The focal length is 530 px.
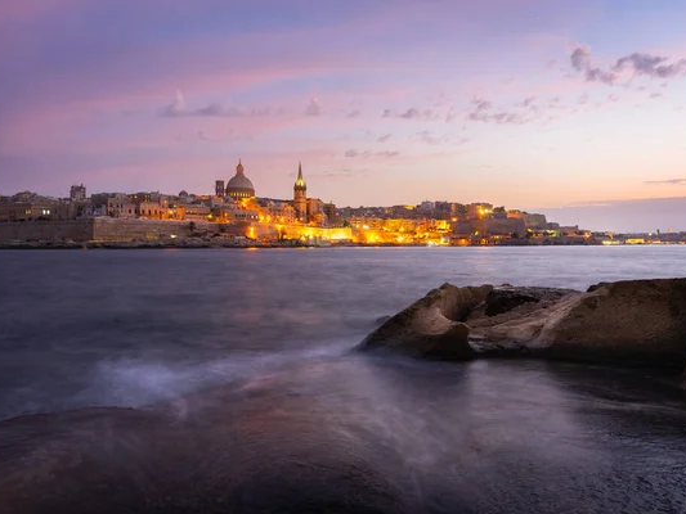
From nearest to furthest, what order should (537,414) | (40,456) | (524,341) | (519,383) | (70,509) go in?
1. (70,509)
2. (40,456)
3. (537,414)
4. (519,383)
5. (524,341)

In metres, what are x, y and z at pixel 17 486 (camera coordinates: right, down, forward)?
(-1.99, 1.41, 3.25)

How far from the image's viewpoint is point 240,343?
8989 millimetres

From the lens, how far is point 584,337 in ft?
20.4

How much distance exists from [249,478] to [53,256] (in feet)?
185

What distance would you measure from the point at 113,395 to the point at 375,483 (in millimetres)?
3451

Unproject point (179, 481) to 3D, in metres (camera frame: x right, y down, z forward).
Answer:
(-1.04, 1.43, 3.37)

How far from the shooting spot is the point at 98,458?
12.3ft

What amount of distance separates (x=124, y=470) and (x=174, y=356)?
174 inches

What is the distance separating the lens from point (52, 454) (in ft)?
12.4

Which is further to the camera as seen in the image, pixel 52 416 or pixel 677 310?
pixel 677 310

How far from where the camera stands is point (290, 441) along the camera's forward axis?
404 centimetres

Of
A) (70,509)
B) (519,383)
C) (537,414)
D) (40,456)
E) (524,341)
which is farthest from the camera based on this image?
(524,341)

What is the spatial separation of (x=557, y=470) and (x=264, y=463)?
195 cm

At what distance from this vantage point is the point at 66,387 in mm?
6051

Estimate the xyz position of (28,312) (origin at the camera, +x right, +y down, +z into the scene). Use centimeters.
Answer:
(-811, 145, 1369)

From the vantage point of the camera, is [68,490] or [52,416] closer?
[68,490]

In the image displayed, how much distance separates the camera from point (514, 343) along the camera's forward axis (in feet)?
22.1

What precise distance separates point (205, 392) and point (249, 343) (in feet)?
10.8

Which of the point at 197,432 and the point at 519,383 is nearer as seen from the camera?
the point at 197,432

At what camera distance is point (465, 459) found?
148 inches

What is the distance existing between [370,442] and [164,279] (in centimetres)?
2354

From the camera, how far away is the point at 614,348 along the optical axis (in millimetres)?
6074
